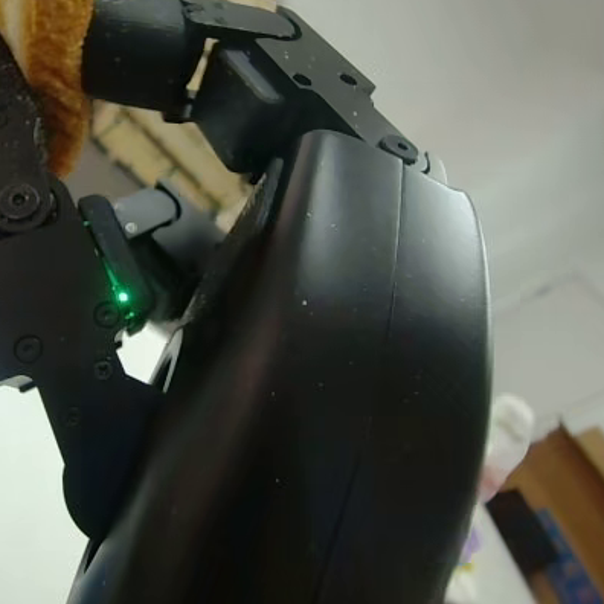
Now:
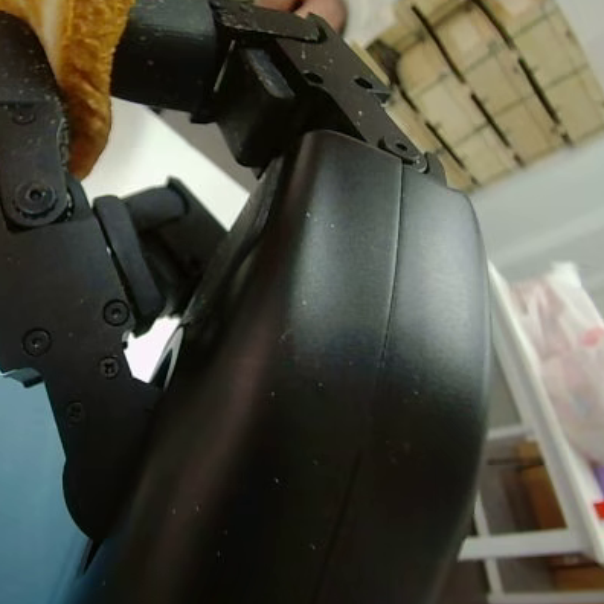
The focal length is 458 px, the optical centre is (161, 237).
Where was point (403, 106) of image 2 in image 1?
hidden
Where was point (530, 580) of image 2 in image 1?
out of view
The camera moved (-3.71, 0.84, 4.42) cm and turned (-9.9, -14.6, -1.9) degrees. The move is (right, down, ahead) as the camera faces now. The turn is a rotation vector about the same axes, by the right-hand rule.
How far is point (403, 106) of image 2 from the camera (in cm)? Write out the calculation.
Match in image 1: hidden, so can't triangulate
Depth ~ 258.4 cm
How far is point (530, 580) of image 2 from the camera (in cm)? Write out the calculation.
Match in image 1: out of view, so can't triangulate
Depth ~ 161.5 cm
